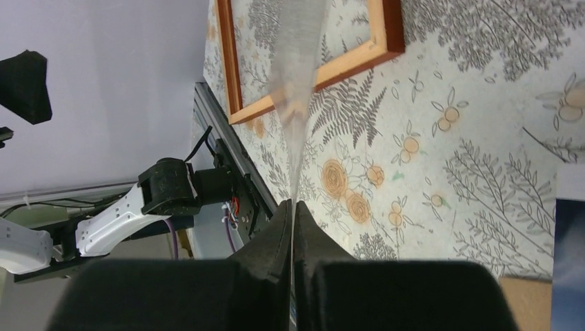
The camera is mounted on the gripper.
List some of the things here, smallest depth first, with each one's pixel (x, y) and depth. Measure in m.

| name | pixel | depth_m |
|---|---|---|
| brown cardboard piece | [529, 301] | 0.161 |
| wooden frame | [386, 42] | 0.202 |

